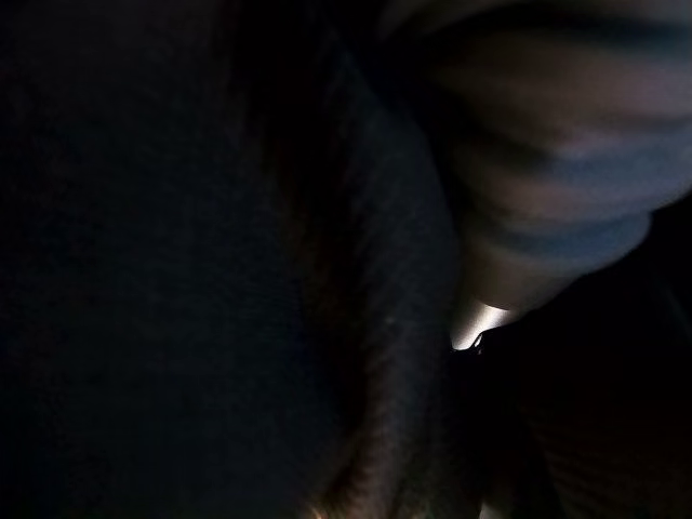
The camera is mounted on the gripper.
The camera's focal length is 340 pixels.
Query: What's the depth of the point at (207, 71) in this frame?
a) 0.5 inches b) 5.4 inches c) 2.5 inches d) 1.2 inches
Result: c)
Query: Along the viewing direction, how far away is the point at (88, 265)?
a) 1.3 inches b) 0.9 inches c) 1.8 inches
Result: c)
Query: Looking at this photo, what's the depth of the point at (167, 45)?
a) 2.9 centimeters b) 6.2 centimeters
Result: b)
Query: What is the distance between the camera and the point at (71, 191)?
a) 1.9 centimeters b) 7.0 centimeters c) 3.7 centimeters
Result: b)
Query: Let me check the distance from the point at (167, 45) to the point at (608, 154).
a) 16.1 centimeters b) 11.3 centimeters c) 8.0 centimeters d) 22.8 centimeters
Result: c)
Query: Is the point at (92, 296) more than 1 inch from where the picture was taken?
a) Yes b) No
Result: a)
